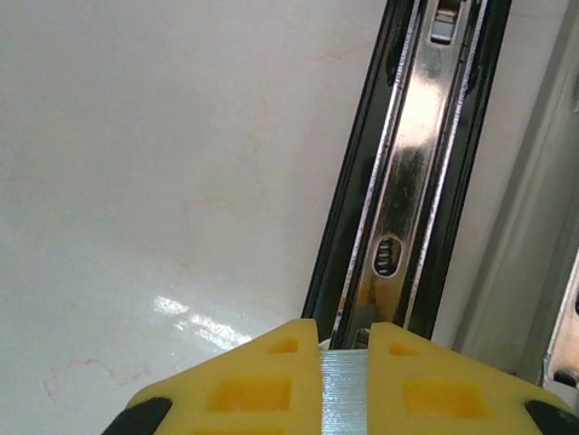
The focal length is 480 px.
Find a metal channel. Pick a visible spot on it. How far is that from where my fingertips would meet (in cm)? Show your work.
Where the fingertips would meet: at (347, 348), depth: about 9.4 cm
Metal channel: at (430, 86), depth: about 11.4 cm
Ahead = object depth - fingertip depth = 11.4 - 9.4 = 2.0 cm
Right of the fingertips: about 2.0 cm
Down from the fingertips: about -5.6 cm
Straight-line distance = sqrt(ahead^2 + right^2 + down^2) = sqrt(2.0^2 + 2.0^2 + (-5.6)^2) = 6.3 cm
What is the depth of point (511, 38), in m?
0.13
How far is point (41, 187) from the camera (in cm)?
15.2
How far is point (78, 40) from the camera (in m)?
0.15
